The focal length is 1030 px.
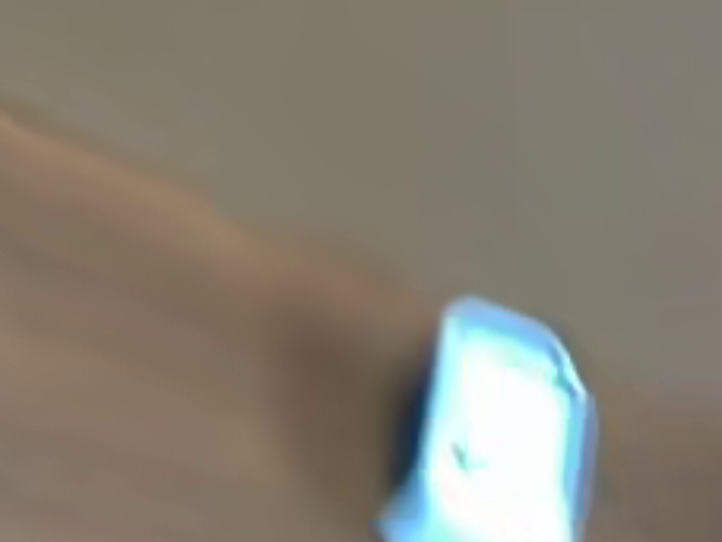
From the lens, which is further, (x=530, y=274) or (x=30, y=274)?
(x=530, y=274)

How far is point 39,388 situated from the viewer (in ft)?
1.738

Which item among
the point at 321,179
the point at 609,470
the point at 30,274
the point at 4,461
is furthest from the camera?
the point at 609,470

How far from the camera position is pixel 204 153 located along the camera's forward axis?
24.66 inches

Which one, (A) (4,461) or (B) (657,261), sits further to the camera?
(B) (657,261)

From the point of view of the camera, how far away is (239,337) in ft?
2.027

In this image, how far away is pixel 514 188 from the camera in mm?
629

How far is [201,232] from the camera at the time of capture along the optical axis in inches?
25.47

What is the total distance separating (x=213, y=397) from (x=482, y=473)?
15.1 cm

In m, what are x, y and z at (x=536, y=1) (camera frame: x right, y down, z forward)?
(0.088, -0.137, 0.529)

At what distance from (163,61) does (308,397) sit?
0.705 ft

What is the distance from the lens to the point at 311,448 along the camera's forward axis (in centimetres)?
60.2

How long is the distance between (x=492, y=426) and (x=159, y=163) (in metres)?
0.254

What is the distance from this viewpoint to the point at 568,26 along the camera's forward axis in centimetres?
53.9

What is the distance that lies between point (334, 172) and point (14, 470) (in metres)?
0.257

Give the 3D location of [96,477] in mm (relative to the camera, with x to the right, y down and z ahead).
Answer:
(-135, 105, 520)

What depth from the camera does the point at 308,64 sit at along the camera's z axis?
0.569 metres

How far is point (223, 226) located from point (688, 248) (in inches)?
11.25

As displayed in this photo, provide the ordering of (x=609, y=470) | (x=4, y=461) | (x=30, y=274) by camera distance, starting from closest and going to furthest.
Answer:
(x=4, y=461), (x=30, y=274), (x=609, y=470)

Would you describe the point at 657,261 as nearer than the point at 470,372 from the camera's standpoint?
No

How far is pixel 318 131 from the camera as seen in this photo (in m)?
0.605

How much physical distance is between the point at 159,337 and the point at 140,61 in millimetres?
159

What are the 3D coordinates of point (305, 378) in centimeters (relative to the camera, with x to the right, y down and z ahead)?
(-3.5, 6.4, 62.7)
